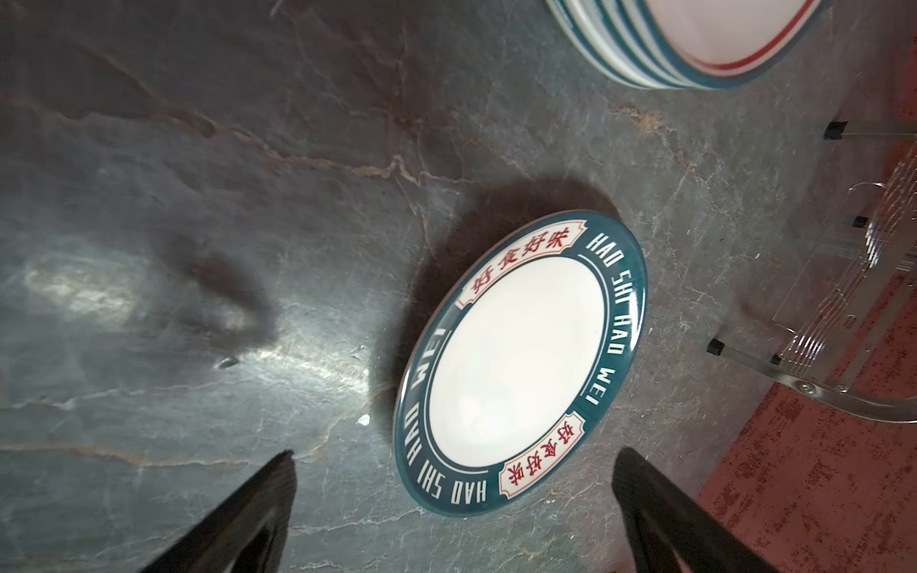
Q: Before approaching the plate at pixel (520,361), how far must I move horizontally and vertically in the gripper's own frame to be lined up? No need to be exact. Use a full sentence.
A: To line the gripper up with the plate at pixel (520,361) in its own frame, it should move 38 mm right and 33 mm down.
